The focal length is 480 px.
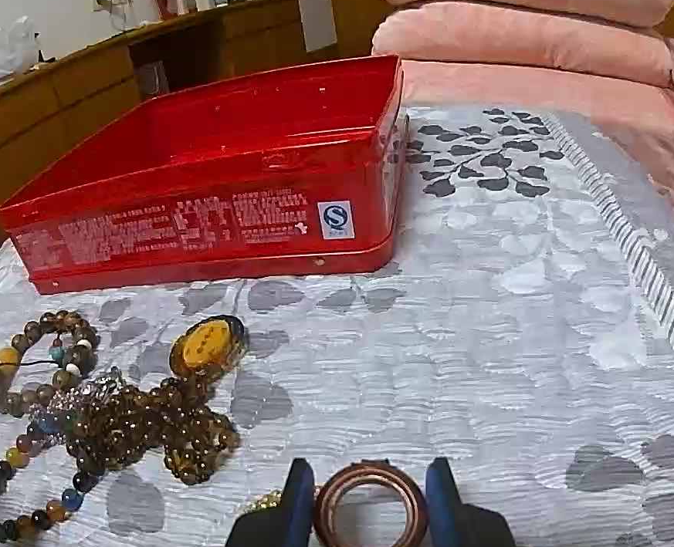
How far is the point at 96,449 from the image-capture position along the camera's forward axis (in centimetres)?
15.5

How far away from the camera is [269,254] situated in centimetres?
23.6

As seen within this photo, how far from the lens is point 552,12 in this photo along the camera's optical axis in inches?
30.48

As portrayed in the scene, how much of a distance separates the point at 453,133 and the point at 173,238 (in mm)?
252

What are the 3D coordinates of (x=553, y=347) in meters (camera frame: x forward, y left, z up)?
(0.170, -0.084, -0.027)

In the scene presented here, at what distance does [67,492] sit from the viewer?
0.142 m

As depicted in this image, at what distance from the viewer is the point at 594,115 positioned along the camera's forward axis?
649mm

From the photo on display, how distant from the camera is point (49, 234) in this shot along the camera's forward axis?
24.9 centimetres

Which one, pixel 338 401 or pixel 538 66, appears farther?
pixel 538 66

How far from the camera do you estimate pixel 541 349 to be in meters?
0.171

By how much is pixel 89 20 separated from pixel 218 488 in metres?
2.483

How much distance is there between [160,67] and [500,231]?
2.064 m

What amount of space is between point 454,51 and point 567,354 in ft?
2.872

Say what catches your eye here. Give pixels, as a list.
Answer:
- copper-coloured bangle (370,518)

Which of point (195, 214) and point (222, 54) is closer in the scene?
point (195, 214)

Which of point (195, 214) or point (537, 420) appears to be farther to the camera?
point (195, 214)

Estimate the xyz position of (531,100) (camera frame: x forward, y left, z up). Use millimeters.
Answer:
(704, -310, 298)

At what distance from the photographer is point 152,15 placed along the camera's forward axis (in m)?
2.195
